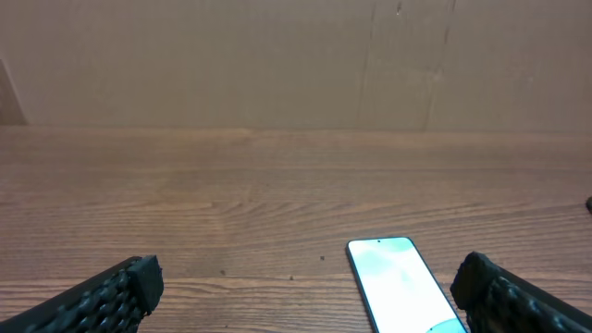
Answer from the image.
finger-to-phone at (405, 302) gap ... 22 centimetres.
